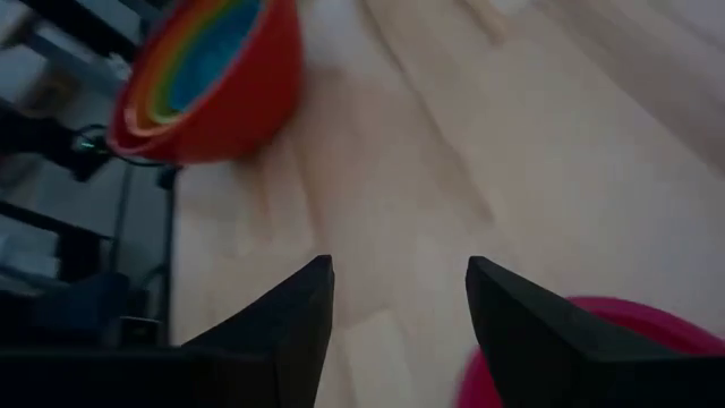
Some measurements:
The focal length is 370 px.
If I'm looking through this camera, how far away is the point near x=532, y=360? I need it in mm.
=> 70 millimetres
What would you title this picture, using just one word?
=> Bowls
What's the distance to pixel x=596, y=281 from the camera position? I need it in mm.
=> 201 millimetres
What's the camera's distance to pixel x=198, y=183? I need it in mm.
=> 479 millimetres
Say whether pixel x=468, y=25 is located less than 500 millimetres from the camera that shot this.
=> yes
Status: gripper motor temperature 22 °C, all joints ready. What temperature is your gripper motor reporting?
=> 22 °C
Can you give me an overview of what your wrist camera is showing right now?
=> I'm looking at a dim, blurry view of a light wooden surface, with the two dark fingers of my gripper at the bottom. A nested stack of colourful bowls, red on the outside, sits at the upper left, and a pinkish-red rounded object is partly visible at the lower right. Dark equipment and what look like cables are off to the left.
